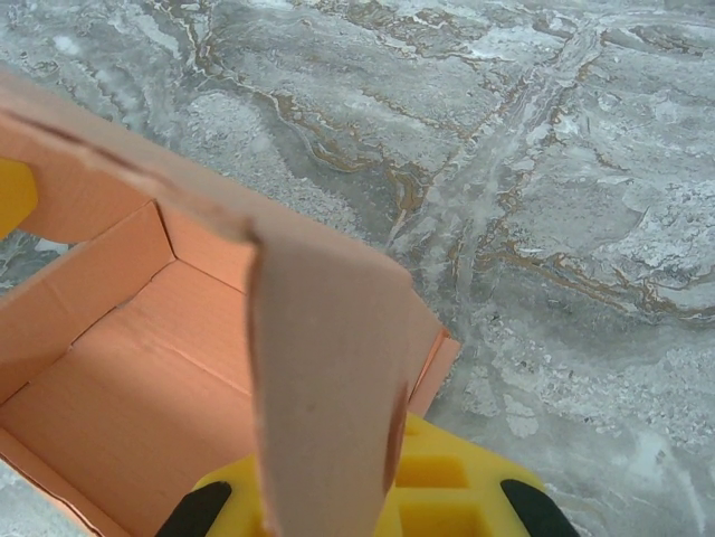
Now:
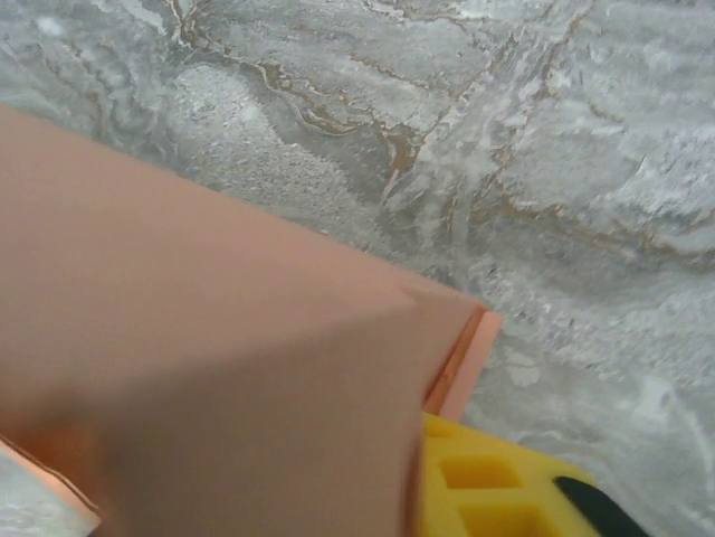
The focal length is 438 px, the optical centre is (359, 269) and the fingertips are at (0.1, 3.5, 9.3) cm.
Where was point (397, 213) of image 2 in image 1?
[403, 254]
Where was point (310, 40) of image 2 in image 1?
[323, 73]
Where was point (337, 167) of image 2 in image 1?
[346, 204]
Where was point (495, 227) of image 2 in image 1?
[499, 273]
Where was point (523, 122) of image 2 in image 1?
[530, 167]
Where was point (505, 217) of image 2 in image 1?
[509, 264]
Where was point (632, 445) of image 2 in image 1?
[627, 502]
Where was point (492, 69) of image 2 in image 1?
[501, 112]
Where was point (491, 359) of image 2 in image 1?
[490, 408]
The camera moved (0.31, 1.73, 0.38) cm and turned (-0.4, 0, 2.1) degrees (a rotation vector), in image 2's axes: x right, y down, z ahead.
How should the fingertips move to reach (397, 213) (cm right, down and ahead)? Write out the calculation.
Match in image 1: (403, 254)
Lens distortion: small
With the camera's turn undone = (403, 254) rotated by (0.4, 0, -2.1) degrees = (402, 249)
Disparity in y = 249 − 213 = 36 px
Pixels from centre = 249 − 269 = -20 px
Depth = (focal length × move down − pixels from centre × move ahead) / disparity = (438 × 1.73 − (-20) × 0.38) / 36 = (757.74 − (-7.6)) / 36 = 765.34 / 36 = 21.3 cm
Right of the camera = (x − centre x) × depth / focal length = (397 − 359) × 21.3 / 438 = 1.8 cm
Down from the camera = (y − centre y) × depth / focal length = (213 − 269) × 21.3 / 438 = -2.7 cm
Offset = (right, down, depth) − fingertips = (1.8, -2.7, 21.3) − (0.1, 3.5, 9.3) = (1.7, -6.2, 12.0) cm
Between the fingers? no
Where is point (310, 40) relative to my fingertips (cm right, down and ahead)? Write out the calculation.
Match in image 1: (323, 73)
Lens distortion: small
With the camera's turn undone = (323, 73) rotated by (0.4, 0, -2.1) degrees = (316, 71)
Disparity in y = 71 − 40 = 31 px
Pixels from centre = 71 − 269 = -198 px
Depth = (focal length × move down − pixels from centre × move ahead) / disparity = (438 × 1.73 − (-198) × 0.38) / 31 = (757.74 − (-75.24)) / 31 = 832.98 / 31 = 26.9 cm
Right of the camera = (x − centre x) × depth / focal length = (310 − 359) × 26.9 / 438 = -3.0 cm
Down from the camera = (y − centre y) × depth / focal length = (40 − 269) × 26.9 / 438 = -14.1 cm
Offset = (right, down, depth) − fingertips = (-3.0, -14.1, 26.9) − (0.1, 3.5, 9.3) = (-3.1, -17.6, 17.6) cm
Between the fingers? no
